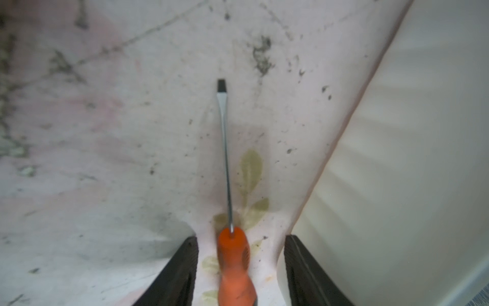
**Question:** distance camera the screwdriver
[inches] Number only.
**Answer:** 3.9

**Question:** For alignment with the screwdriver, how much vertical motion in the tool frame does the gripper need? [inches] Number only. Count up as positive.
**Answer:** -1.0

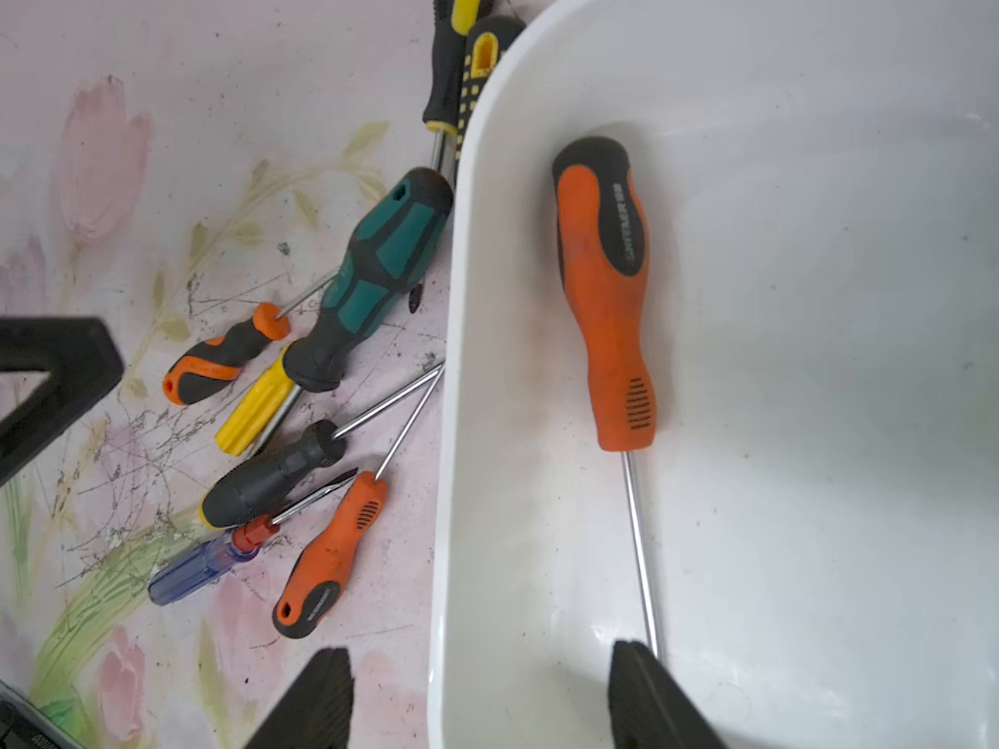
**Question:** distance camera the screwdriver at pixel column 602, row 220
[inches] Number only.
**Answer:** 6.7

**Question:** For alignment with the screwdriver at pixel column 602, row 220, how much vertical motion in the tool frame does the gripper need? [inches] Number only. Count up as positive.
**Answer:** 2.1

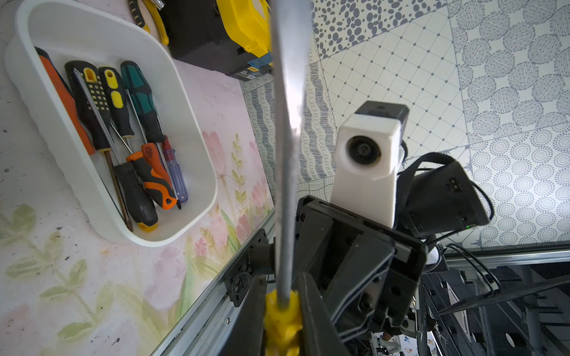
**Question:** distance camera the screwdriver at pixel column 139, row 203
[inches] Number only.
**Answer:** 9.9

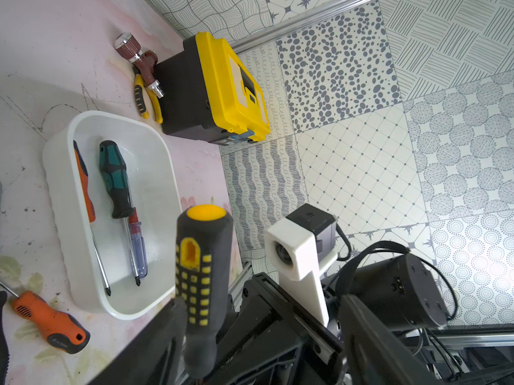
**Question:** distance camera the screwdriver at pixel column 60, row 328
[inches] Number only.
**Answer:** 8.9

